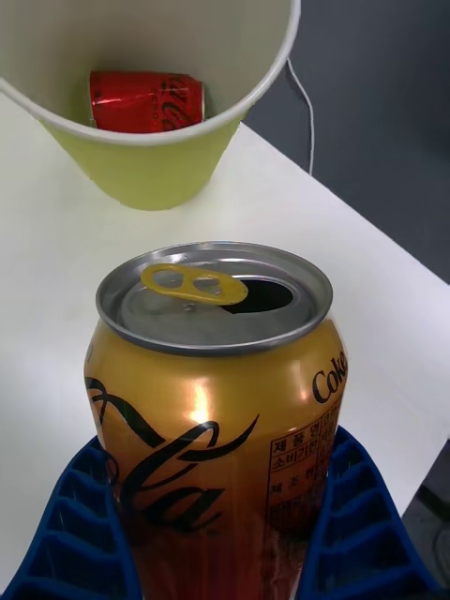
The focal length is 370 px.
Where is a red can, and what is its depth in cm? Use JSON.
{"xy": [145, 101], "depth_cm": 37.0}
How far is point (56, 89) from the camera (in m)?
0.33
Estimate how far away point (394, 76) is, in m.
1.52
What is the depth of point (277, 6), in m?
0.24
